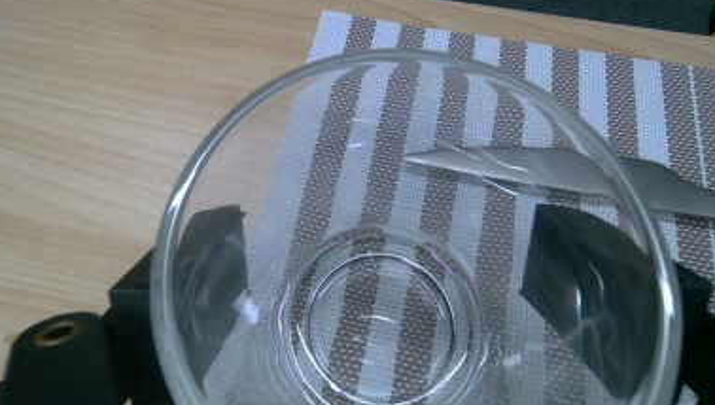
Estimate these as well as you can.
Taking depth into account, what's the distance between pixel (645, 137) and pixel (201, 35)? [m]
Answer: 0.196 metres
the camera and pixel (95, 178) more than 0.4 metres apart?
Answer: no
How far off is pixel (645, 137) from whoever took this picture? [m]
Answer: 0.164 metres
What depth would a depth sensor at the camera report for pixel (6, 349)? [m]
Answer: 0.136 metres
